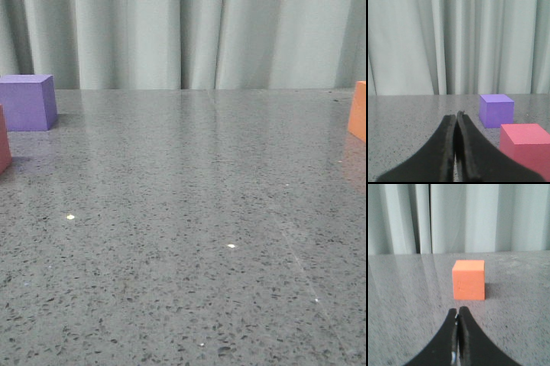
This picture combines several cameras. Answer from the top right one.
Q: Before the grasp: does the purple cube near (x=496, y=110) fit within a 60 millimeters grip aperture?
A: nope
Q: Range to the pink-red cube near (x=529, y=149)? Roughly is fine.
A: Looks like 241 millimeters.
